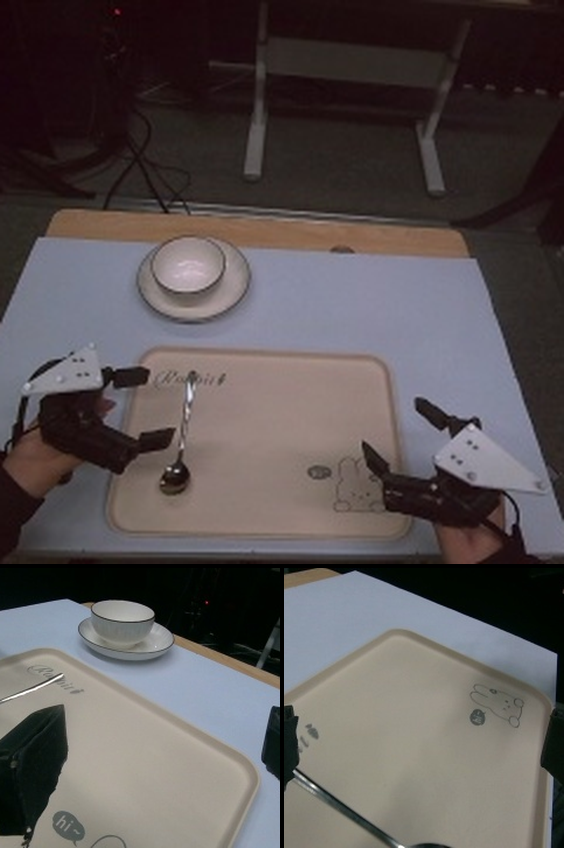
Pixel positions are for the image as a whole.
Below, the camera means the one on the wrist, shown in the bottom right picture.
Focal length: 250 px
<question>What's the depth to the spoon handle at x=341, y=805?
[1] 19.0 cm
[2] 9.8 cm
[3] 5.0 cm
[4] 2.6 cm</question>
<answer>1</answer>
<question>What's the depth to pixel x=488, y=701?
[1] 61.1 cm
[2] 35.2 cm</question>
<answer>2</answer>
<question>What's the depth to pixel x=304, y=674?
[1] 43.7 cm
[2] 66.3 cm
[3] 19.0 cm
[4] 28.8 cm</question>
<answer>4</answer>
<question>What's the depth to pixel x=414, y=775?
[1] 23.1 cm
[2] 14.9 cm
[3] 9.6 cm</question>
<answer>1</answer>
